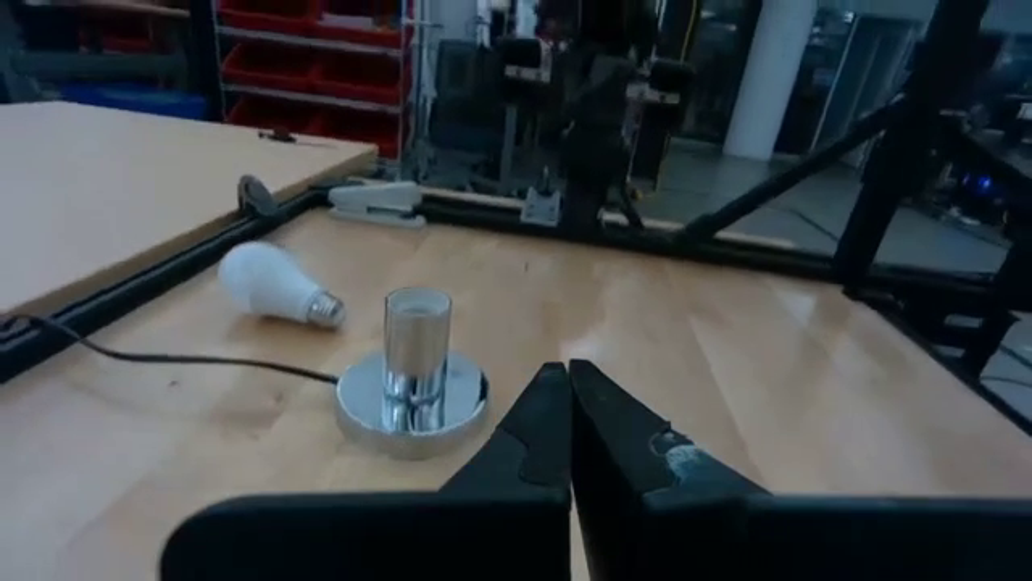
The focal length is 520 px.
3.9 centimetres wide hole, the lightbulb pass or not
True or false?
false
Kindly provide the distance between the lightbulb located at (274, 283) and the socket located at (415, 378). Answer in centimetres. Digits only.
17.4
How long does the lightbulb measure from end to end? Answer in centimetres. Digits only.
9.5
